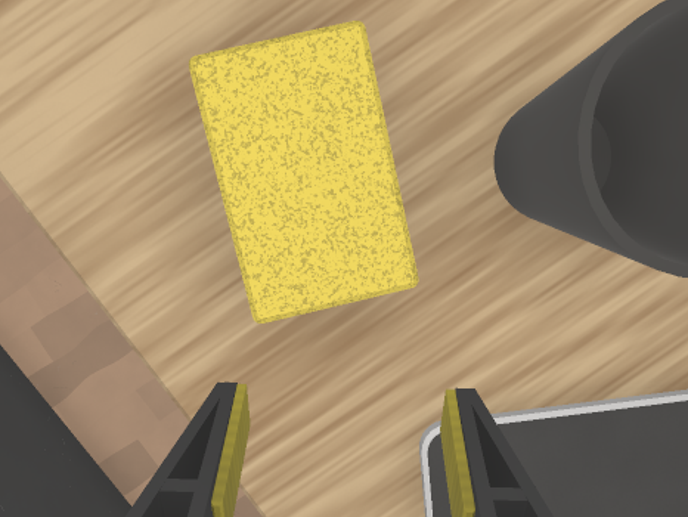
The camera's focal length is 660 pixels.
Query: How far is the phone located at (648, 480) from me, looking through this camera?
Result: 0.260 metres
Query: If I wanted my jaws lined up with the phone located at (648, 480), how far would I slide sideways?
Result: 0.119 metres to the right
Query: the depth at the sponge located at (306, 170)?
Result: 0.209 metres
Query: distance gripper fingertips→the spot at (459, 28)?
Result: 0.159 metres
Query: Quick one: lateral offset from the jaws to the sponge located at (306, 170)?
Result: 0.014 metres to the left
